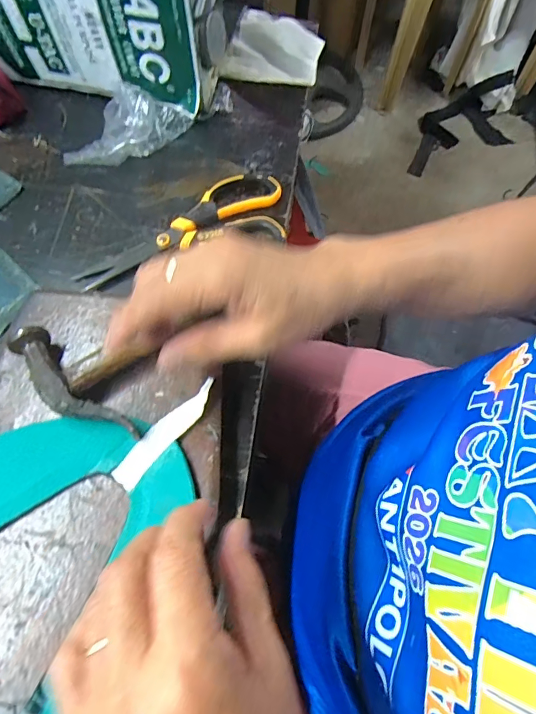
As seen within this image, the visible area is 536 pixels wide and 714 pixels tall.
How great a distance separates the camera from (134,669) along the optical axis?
143 millimetres

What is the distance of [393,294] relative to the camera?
0.27 meters

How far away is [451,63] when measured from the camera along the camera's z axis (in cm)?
145.3

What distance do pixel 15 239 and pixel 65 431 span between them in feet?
0.67

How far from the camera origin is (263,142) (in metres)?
0.46

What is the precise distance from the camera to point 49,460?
11.81 inches

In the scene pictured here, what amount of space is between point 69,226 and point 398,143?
1.34m

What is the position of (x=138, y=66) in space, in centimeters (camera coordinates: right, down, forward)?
(-12.6, -28.2, 42.1)

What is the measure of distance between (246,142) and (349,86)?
1345mm

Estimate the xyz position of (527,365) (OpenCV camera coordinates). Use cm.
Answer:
(12.5, 0.4, 20.9)

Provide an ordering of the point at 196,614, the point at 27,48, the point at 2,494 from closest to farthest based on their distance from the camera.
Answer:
1. the point at 196,614
2. the point at 2,494
3. the point at 27,48

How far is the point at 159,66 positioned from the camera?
0.42 m

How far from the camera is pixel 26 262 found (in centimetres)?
38.5

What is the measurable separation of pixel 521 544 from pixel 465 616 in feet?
0.12

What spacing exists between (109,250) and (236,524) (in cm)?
28.6

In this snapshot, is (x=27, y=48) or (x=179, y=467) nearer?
(x=179, y=467)

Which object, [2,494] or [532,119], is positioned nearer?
[2,494]

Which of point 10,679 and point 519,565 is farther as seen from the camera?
point 10,679

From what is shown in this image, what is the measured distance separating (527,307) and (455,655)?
0.785 feet

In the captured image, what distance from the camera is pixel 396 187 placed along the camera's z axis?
1.34m

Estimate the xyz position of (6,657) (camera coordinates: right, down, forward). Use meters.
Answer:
(-0.152, 0.175, 0.253)

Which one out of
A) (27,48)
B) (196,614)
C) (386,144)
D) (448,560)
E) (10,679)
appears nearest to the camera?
(196,614)

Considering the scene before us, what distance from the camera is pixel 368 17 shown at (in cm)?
156.9
